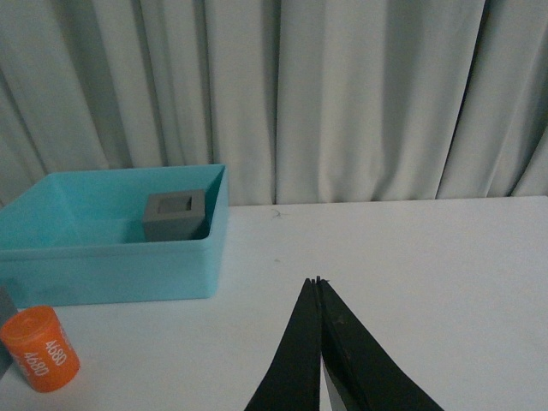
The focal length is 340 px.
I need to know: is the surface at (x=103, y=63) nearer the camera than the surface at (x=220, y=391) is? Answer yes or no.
no
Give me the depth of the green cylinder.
not found
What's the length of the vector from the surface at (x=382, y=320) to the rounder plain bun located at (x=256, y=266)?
can't see any rounder plain bun
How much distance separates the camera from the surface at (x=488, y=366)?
37.0 cm
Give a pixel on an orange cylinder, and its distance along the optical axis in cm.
(x=38, y=348), 32.5 cm
